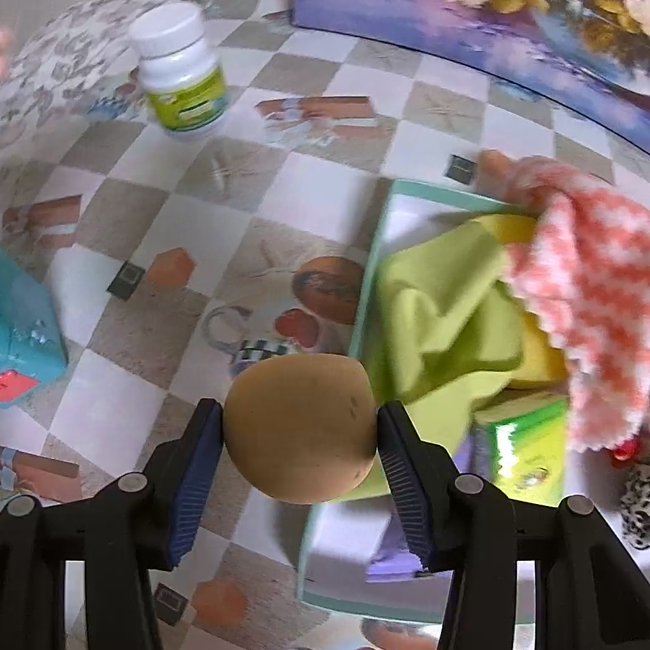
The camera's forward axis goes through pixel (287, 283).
[request] pos of the tan soft ball relative to cam, x forward, y left, z up, in inches
[reply] (4.2, -0.1, -1.2)
